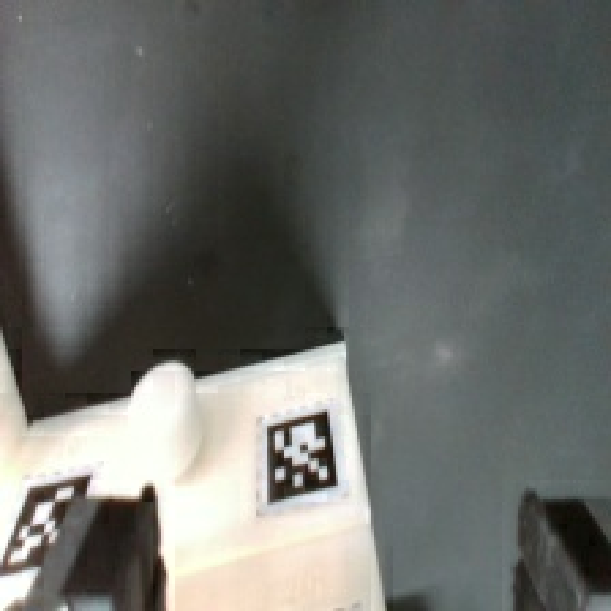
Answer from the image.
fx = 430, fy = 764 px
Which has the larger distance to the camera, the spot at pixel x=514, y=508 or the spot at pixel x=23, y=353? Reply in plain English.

From the camera's viewpoint, the farther of the spot at pixel x=514, y=508 and the spot at pixel x=23, y=353 is the spot at pixel x=514, y=508.

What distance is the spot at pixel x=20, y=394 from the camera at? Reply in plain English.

The spot at pixel x=20, y=394 lies at roughly 6.0 inches from the camera.

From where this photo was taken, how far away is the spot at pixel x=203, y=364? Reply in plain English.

In camera coordinates, the spot at pixel x=203, y=364 has a depth of 6.1 inches.

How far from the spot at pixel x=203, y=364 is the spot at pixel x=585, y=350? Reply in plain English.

The straight-line distance between the spot at pixel x=585, y=350 and the spot at pixel x=203, y=364 is 5.8 inches.

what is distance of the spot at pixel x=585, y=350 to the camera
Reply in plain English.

The z-distance from the camera to the spot at pixel x=585, y=350 is 6.6 inches.

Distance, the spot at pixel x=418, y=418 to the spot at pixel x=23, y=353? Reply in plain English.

Measured in 3D, the distance from the spot at pixel x=418, y=418 to the spot at pixel x=23, y=353 is 5.7 inches.

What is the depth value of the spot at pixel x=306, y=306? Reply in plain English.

The range from the camera to the spot at pixel x=306, y=306 is 6.0 inches.

